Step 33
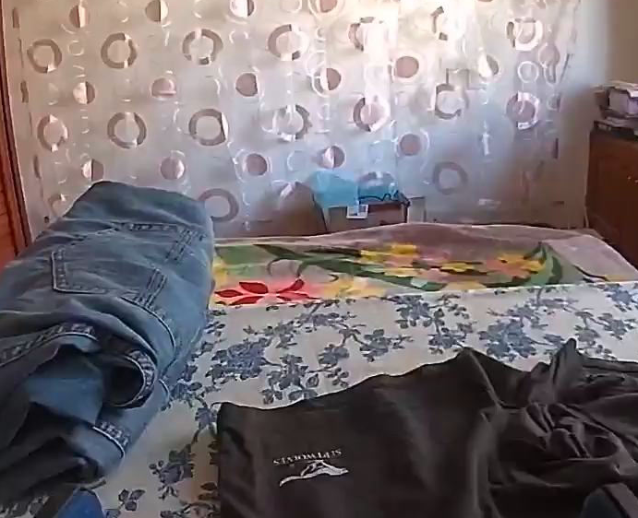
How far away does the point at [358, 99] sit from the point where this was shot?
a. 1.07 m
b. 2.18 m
b
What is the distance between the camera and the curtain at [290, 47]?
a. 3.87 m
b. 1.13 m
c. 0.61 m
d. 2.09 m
d
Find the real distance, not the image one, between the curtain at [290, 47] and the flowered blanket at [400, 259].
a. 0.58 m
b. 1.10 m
b
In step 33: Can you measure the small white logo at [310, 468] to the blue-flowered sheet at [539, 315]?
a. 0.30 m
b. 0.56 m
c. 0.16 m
a
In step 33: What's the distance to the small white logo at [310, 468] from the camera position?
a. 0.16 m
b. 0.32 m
b
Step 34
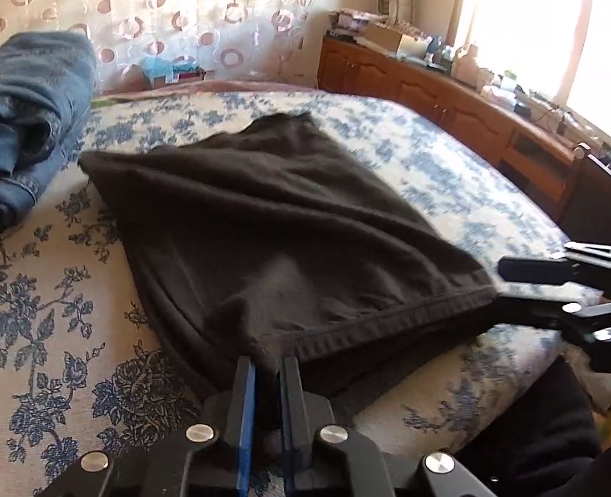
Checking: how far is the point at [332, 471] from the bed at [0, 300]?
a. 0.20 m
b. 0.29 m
a
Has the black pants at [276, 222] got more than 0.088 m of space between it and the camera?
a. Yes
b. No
a
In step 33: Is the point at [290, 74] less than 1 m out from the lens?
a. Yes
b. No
b
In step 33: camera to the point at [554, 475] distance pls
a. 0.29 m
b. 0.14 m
a
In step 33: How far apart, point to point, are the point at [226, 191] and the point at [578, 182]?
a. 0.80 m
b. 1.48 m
b
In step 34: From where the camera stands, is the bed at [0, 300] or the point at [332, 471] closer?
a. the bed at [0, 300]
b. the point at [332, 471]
b
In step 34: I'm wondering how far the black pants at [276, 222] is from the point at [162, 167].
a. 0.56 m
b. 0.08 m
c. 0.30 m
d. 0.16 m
b
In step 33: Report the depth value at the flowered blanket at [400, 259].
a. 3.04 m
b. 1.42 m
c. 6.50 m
b
